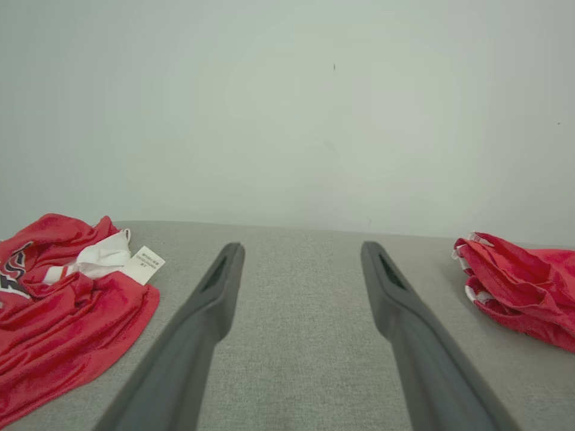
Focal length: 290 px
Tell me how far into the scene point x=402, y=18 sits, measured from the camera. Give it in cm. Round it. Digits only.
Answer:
56
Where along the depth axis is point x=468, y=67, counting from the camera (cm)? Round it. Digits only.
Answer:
60
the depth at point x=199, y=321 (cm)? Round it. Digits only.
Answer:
7
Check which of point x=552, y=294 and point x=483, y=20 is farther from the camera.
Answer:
point x=483, y=20
